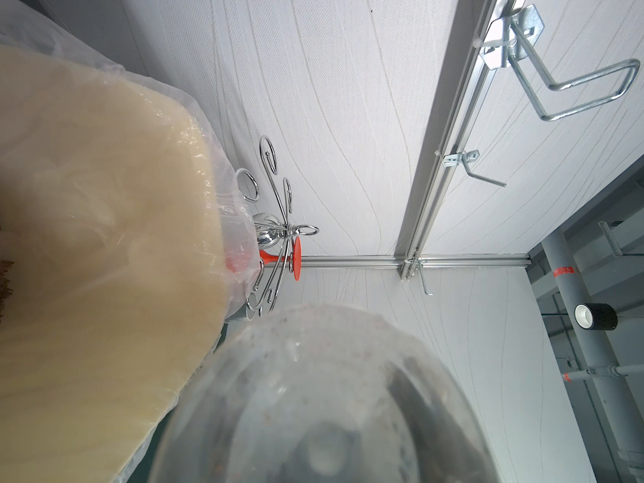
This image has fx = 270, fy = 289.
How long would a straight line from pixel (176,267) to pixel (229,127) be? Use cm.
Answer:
~34.3 centimetres
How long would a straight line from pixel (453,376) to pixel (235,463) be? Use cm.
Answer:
~81.9 centimetres
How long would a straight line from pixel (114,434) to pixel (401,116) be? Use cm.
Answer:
~50.6 centimetres
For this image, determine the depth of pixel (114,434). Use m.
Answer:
~0.166 metres
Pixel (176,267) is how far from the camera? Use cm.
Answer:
~24.7 centimetres
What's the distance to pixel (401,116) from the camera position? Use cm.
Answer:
~46.4 centimetres
